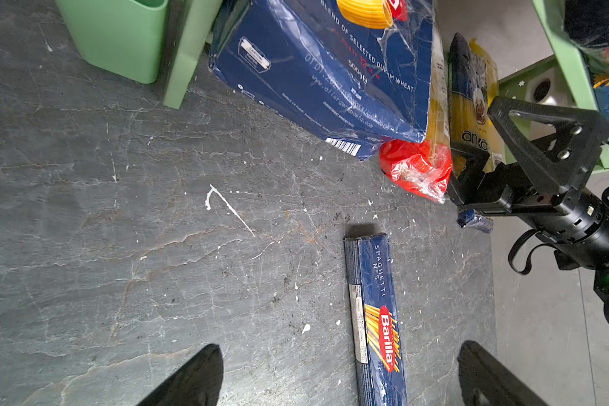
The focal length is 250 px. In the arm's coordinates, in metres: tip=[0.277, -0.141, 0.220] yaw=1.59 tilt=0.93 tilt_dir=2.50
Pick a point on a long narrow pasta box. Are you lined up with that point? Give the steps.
Long narrow pasta box: pixel (374, 310)
Going straight down, the gripper lands at: (204, 308)
Error right in the picture ~ 0.206 m
Error up in the picture ~ -0.013 m
Picture right, in the arm's axes = (cos(yaw), sin(yaw)) = (cos(1.59), sin(1.59)) = (-0.019, 1.000)
Picture up, in the arm's axes = (-sin(yaw), cos(yaw)) = (-1.000, -0.019)
Move = error right * picture right + error up * picture up = 0.206 * (-0.019, 1.000) + (-0.013) * (-1.000, -0.019) = (0.009, 0.206) m
Goal = tip + move = (0.277, -0.141) + (0.009, 0.206) = (0.286, 0.065) m
Length of the move = sqrt(0.009**2 + 0.206**2) = 0.206 m
Lined up (within 0.02 m)? 0.206 >= 0.02, so no
